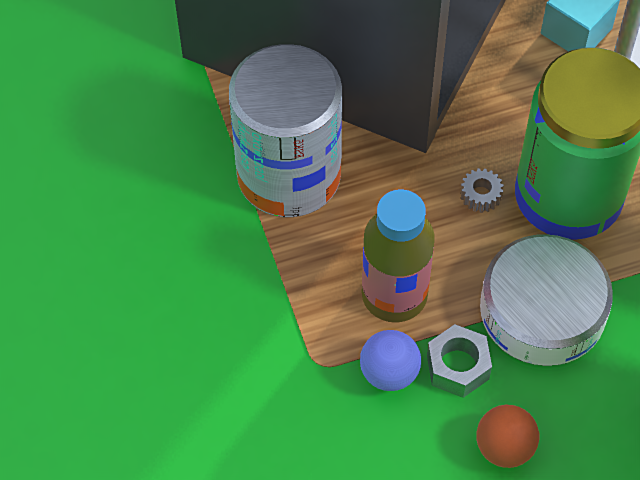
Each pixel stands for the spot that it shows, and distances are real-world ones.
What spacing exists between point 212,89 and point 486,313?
0.275 m

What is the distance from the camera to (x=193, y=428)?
3.284ft

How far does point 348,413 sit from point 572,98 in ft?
0.819

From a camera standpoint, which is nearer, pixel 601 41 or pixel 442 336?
pixel 442 336

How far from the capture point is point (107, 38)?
115.7 cm

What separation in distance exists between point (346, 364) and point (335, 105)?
17.3 centimetres

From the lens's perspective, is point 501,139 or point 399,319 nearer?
point 399,319

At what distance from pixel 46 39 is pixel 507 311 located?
41.4 centimetres

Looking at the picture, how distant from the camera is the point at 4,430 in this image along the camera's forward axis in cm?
100.1

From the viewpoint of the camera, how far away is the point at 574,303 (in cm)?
100.4

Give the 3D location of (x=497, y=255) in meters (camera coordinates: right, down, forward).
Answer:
(0.119, 0.010, 1.025)

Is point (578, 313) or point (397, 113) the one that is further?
point (397, 113)

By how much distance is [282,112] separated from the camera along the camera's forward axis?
3.243 ft

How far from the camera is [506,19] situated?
1162mm

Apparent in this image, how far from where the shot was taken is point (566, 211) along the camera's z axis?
1030 millimetres

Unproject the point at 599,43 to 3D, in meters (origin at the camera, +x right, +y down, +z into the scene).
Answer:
(0.209, -0.147, 1.150)

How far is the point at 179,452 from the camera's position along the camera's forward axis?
39.09 inches

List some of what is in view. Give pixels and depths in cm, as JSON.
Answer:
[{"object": "gear", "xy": [484, 182], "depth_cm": 108.3}, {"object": "nut", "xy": [464, 344], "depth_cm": 101.7}]
